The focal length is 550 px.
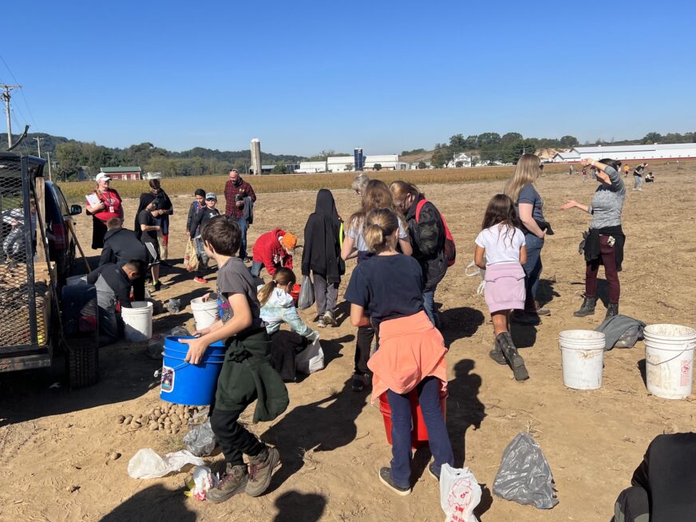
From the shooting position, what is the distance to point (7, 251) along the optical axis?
441 centimetres

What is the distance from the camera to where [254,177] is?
3097 inches

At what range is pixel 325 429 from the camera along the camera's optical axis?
4.41 m

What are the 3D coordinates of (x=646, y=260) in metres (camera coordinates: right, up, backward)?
(5.51, 0.01, -10.27)

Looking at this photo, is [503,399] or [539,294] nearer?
[503,399]

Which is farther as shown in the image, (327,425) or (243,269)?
(327,425)

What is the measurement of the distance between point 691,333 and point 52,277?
17.6ft

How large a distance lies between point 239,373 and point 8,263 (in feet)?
8.18

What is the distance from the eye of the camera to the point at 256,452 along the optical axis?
3449mm

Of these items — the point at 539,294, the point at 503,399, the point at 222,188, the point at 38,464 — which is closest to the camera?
the point at 38,464

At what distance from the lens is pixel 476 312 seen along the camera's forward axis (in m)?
7.67

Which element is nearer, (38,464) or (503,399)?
(38,464)

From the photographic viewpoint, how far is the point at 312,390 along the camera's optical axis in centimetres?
522

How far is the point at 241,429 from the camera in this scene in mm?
3374

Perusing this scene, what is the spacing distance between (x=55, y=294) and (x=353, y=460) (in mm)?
2919

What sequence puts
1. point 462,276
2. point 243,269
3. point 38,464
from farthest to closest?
point 462,276 → point 38,464 → point 243,269

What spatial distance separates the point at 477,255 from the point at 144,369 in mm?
3623

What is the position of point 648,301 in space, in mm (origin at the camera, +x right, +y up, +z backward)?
(4168, -557, -7737)

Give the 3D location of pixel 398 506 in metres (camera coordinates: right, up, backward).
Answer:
(0.31, -1.50, -3.41)

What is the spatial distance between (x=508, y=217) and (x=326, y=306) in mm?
2865

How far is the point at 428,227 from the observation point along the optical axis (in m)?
5.21

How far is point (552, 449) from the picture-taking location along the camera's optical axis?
398 cm

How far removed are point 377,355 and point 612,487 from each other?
5.58ft
